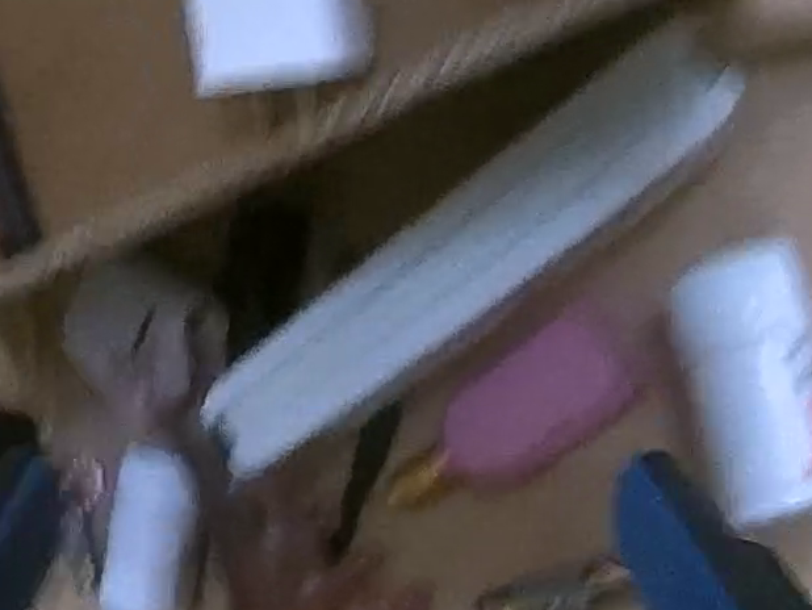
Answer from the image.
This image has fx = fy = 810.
If I tell someone standing where the camera is to look left of the book seen at column 480, row 262 to find the small white bottle seen at column 151, row 538, is that correct advice?
Answer:
yes
Would the small white bottle seen at column 151, row 538 need a longer hook than the book seen at column 480, row 262 to pull it in to the camera?
Answer:
yes
If I poke the right side of the small white bottle seen at column 151, row 538, as seen in the image, does it move closer to the battery seen at column 545, row 604?
Answer:
no
With equal real widths, which would appear narrower in the image: the small white bottle seen at column 151, row 538 or the book seen at column 480, row 262?
Answer:
the small white bottle
If the picture loses rows of pixels from its bottom, does the battery seen at column 545, row 604 outlast the book seen at column 480, row 262?
Answer:
no
Once the picture is rotated 180 degrees, which would have the larger top-origin y pixel value, the battery seen at column 545, row 604 or the book seen at column 480, row 262?
Answer:
the book
